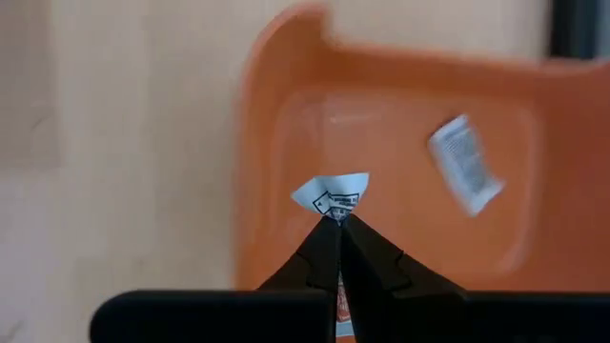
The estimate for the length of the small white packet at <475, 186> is 59 millimeters.
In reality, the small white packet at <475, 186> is 29 millimeters wide.
